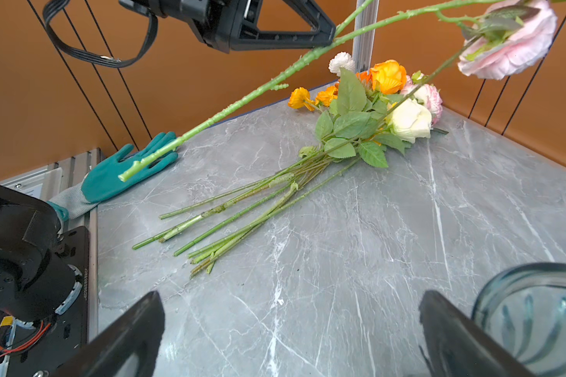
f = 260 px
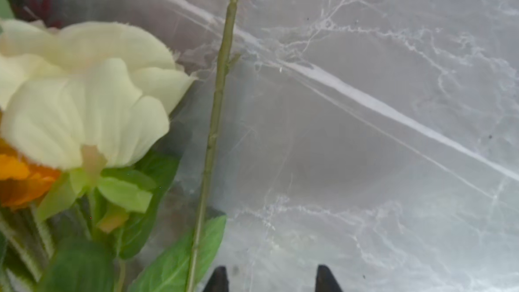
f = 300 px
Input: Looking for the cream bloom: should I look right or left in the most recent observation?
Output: left
